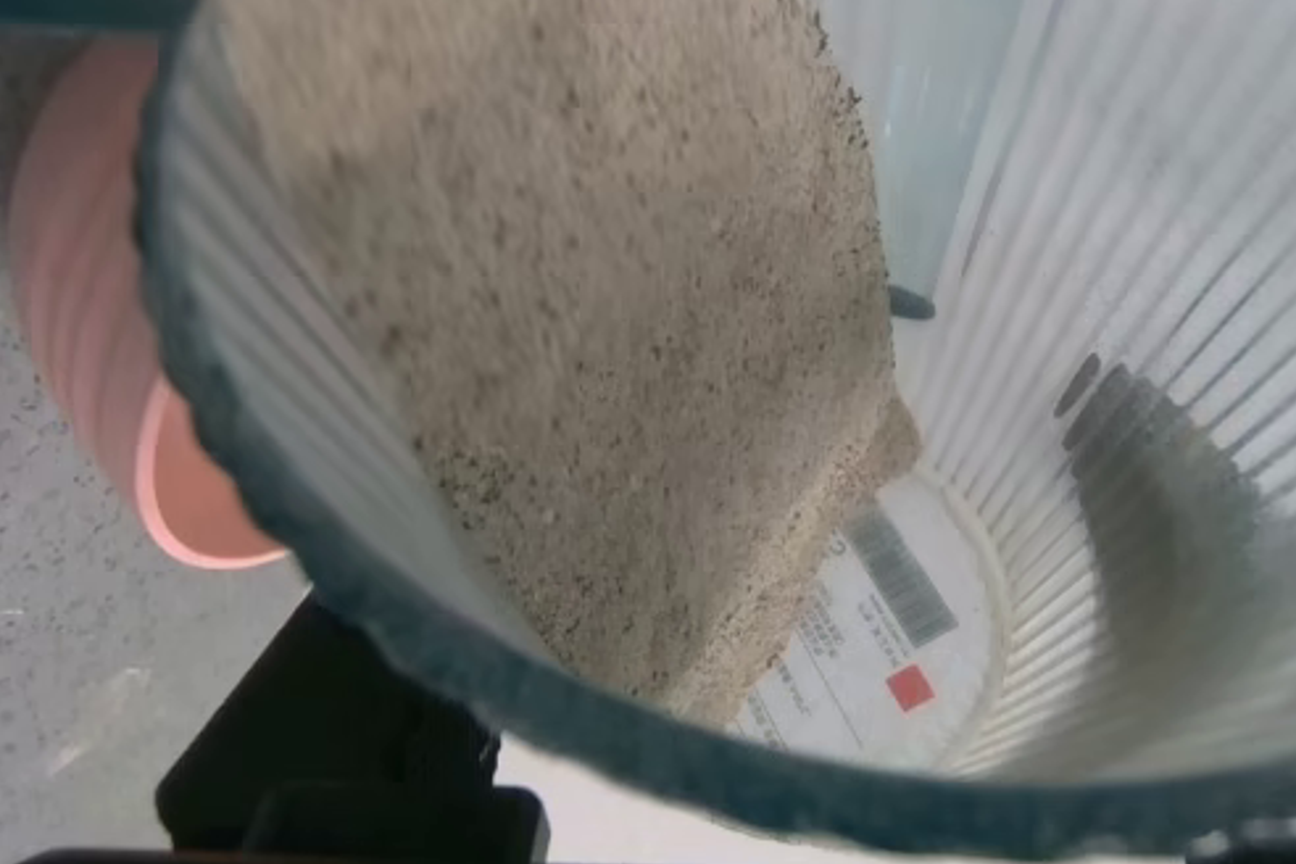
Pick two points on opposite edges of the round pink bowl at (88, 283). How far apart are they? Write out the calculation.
Actual size ≈ 9.3 cm
Edge pixels: (61, 77), (185, 561)
Size in pixels = √((185 − 61)² + (561 − 77)²) = 500 px
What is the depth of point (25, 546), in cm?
24.1
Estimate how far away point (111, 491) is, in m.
0.260
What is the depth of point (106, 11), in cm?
7.5
